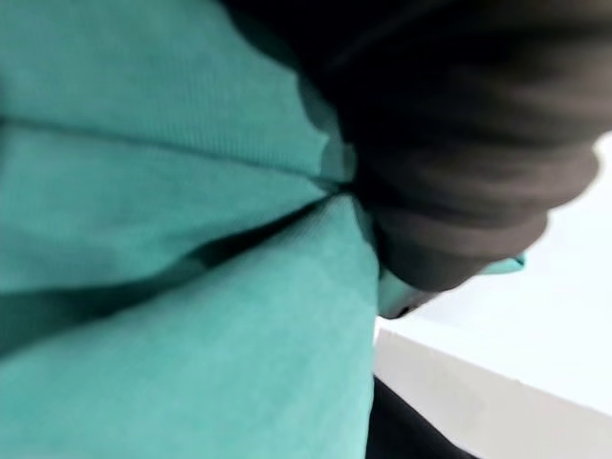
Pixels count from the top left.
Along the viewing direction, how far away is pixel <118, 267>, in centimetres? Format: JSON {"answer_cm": 6.1}
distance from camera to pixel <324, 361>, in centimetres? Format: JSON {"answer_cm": 7.6}
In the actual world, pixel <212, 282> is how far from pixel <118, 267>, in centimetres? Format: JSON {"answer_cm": 2.0}
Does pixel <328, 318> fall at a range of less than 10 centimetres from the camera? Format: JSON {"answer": true}
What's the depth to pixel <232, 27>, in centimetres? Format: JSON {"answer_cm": 6.1}
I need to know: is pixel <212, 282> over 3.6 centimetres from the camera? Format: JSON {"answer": true}
